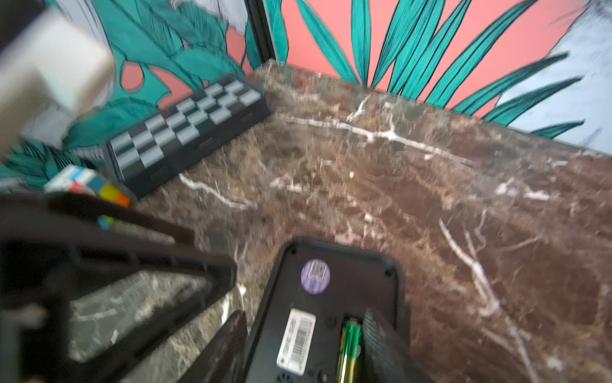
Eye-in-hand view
Jaw opening for the round purple sticker (cm)? Just the number. 2.3
From where this photo was taken, how far away is the green battery (cm)? Just the number. 13.5
